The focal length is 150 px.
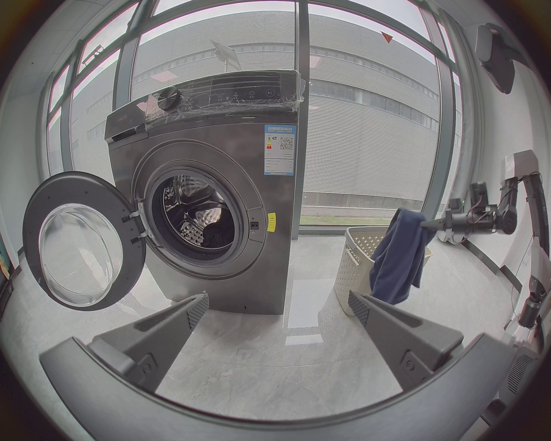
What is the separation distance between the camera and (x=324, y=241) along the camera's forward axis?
1162 millimetres

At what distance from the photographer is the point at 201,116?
0.872 feet

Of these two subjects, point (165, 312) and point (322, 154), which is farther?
point (322, 154)

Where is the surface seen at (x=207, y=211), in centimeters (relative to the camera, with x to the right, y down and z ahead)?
(-31.9, -4.2, 66.4)

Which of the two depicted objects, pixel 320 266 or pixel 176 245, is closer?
pixel 176 245

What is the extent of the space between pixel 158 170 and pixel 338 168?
1134mm

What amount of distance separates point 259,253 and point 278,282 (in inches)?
5.59

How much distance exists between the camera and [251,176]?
33.4 cm

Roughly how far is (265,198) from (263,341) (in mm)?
562

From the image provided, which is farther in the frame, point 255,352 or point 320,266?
point 320,266

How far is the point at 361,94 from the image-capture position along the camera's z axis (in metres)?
0.803

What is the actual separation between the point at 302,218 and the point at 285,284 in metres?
0.838

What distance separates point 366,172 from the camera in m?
1.090

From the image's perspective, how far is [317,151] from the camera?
101.9cm

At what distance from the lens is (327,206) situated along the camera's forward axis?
4.022 feet

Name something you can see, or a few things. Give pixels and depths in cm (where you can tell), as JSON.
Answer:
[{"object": "dark cloth", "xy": [216, 230], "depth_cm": 63.1}, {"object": "drum", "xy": [199, 212]}]

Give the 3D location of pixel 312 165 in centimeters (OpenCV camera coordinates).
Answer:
(28.2, -40.9, 106.9)

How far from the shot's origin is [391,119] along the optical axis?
87.3cm
